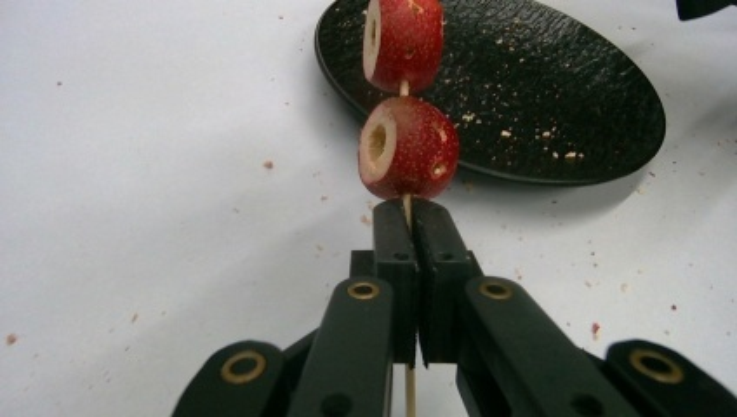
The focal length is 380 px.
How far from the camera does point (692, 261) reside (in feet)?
0.582

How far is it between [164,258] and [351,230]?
0.074m

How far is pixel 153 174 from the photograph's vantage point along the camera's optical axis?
6.58 inches

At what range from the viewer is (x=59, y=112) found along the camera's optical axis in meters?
0.182

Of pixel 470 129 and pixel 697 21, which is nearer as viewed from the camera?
pixel 470 129

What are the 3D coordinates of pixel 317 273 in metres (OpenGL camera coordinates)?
(-0.020, -0.025, -0.148)

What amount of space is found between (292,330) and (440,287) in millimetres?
77

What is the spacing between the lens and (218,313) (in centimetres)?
13.3

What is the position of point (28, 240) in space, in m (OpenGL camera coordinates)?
(-0.128, -0.012, -0.140)

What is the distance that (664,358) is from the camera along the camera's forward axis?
56mm

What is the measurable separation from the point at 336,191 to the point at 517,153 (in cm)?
9.1

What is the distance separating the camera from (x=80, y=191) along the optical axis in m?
0.156

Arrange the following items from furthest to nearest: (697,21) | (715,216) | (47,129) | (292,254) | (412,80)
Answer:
(697,21) > (715,216) > (47,129) > (292,254) > (412,80)

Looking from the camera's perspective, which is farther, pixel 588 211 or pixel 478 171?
pixel 588 211

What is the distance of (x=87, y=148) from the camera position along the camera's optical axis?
17.1 cm

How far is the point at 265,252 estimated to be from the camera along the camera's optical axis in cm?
15.0

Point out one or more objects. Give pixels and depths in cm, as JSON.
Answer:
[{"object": "thin wooden skewer", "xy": [405, 209], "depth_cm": 9.2}]

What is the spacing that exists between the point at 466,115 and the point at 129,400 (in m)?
0.192
